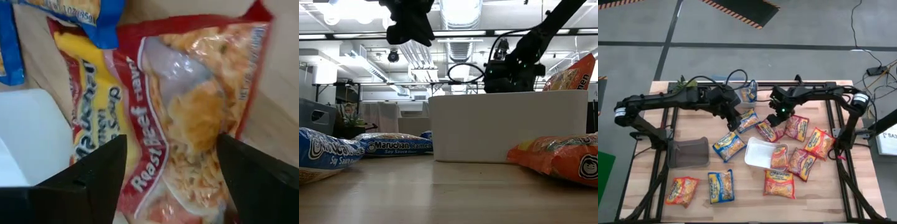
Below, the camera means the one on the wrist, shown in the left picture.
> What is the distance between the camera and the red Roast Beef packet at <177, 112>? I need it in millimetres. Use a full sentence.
The red Roast Beef packet at <177, 112> has a depth from the camera of 100 millimetres.
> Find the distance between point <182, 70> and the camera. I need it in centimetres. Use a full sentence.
Measured from the camera, point <182, 70> is 9.4 centimetres away.
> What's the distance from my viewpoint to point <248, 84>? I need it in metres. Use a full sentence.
In this image, the depth of point <248, 84> is roughly 0.096 metres.
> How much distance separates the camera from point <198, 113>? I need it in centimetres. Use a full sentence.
Along the camera's viewing axis, point <198, 113> is 9.8 centimetres out.
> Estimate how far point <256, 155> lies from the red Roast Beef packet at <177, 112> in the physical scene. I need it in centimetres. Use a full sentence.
The distance from the red Roast Beef packet at <177, 112> to point <256, 155> is 4.0 centimetres.
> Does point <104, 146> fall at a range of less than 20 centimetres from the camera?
Yes
